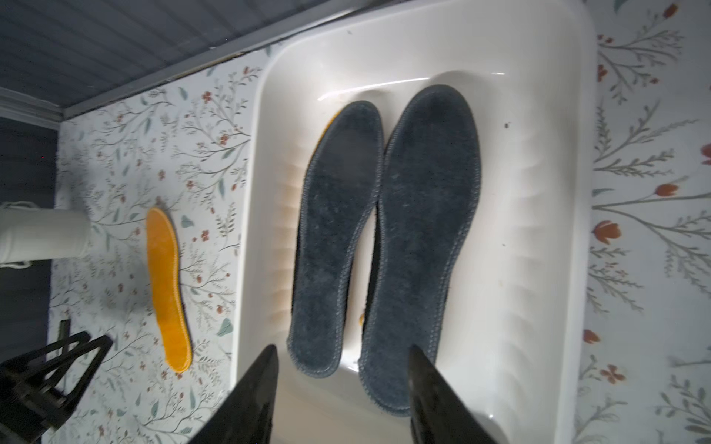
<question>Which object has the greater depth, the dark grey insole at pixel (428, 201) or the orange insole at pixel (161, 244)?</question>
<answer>the orange insole</answer>
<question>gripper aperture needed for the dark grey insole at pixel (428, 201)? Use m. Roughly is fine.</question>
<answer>about 0.07 m</answer>
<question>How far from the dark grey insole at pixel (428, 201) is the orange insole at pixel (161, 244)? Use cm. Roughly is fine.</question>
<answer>about 41 cm</answer>
